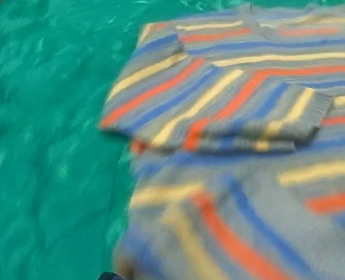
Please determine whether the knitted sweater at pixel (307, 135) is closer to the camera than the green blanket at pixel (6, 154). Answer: Yes
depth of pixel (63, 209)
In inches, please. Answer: About 9 in.
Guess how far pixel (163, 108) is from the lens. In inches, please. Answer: Around 9 in.
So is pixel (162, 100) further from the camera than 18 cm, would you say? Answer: Yes
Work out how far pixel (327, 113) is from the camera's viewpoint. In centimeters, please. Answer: Pixel (327, 113) sits about 20 cm away.
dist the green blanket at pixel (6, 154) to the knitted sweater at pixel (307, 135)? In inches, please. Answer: Close to 11 in.
